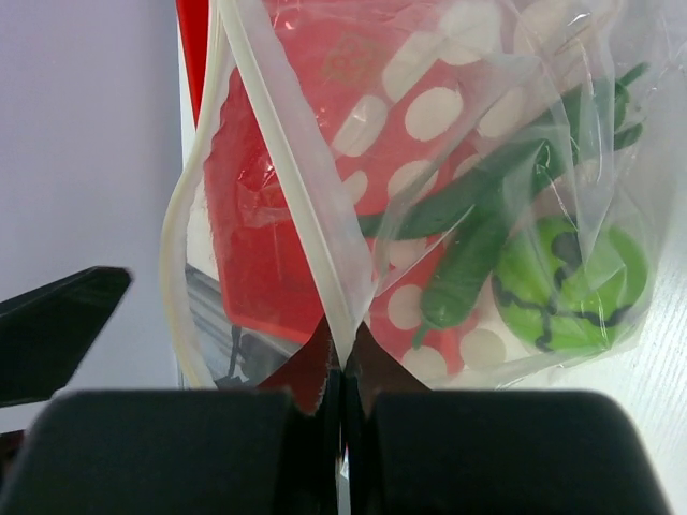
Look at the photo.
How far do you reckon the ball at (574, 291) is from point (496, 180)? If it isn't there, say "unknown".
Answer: 9 cm
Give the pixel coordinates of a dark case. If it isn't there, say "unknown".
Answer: unknown
